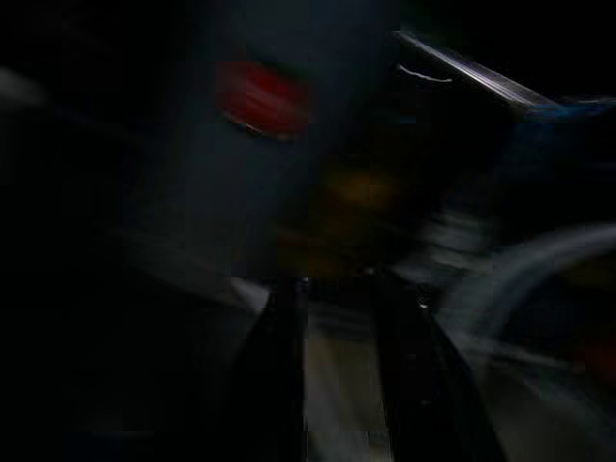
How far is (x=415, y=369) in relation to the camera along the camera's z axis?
0.233 feet

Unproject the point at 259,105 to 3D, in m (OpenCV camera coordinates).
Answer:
(-0.030, -0.072, 0.229)

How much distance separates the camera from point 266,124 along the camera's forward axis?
0.235m

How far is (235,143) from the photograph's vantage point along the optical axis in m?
0.243

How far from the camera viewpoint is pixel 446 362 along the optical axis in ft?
0.230

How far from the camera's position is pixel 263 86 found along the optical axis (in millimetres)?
223

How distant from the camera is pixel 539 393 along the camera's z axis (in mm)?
535

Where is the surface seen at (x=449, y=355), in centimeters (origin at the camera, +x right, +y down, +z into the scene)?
(2.6, 2.4, 7.2)

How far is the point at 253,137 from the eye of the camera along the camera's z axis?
0.786 ft

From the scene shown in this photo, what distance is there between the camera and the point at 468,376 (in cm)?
6.8

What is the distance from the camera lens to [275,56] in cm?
21.7
